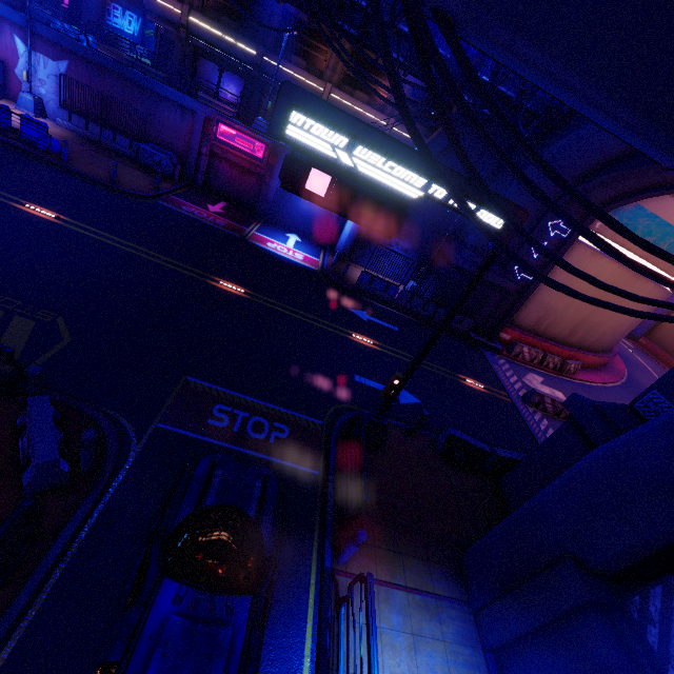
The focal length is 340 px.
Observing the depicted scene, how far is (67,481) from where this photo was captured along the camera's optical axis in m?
6.03

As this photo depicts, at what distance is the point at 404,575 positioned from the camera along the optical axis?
7.38m

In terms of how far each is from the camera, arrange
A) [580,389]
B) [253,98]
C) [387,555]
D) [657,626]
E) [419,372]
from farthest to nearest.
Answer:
[253,98] > [580,389] > [419,372] > [387,555] > [657,626]

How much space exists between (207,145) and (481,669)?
26664 mm

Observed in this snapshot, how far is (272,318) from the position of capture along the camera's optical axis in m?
13.8

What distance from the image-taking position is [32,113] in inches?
787

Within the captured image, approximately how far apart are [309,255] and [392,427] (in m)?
13.8

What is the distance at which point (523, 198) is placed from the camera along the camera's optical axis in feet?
60.3

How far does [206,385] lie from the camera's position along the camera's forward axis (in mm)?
9531

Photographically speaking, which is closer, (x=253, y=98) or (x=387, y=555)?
(x=387, y=555)

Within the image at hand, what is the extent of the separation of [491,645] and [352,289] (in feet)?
51.9

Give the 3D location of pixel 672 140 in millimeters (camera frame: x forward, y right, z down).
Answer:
(3826, 3808, -2230)

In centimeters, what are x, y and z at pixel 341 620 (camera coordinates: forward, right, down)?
(612, 9, 516)

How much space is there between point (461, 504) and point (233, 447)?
6.67 meters

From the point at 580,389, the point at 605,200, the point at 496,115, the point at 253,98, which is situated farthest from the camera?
the point at 253,98

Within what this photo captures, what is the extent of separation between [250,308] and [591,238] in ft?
37.9

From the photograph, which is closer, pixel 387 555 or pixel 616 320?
pixel 387 555

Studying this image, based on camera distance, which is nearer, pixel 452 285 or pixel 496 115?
pixel 496 115

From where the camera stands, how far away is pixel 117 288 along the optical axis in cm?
1127

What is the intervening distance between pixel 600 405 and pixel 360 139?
29.4ft

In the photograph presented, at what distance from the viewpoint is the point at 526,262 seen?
4.80 meters

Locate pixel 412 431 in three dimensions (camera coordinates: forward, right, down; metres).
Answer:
(11.06, 2.47, 3.09)

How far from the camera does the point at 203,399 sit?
911 cm
